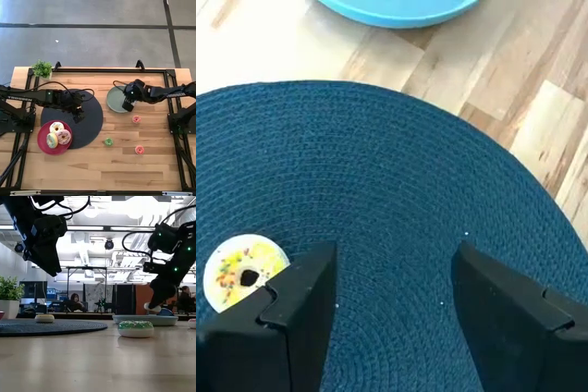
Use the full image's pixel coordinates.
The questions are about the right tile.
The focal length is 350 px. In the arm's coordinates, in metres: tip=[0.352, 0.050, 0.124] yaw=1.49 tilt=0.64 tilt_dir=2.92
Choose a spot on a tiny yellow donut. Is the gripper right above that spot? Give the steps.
Tiny yellow donut: at (244, 271)
Where the gripper would land: (365, 282)
Error right in the image ~ -0.074 m
Error up in the image ~ 0.006 m
Image right, in the arm's axes = (cos(yaw), sin(yaw)) = (cos(1.49), sin(1.49)) = (0.081, 0.997)
Image up, in the arm's axes = (-sin(yaw), cos(yaw)) = (-0.997, 0.081)
Move = error right * image right + error up * image up = -0.074 * (0.081, 0.997) + 0.006 * (-0.997, 0.081) = (-0.012, -0.073) m
New position = tip + move = (0.352, 0.050) + (-0.012, -0.073) = (0.340, -0.023) m
Distance to move = sqrt((-0.012)**2 + (-0.073)**2) = 0.074 m
Lined up (within 0.02 m)? 0.074 >= 0.02, so no
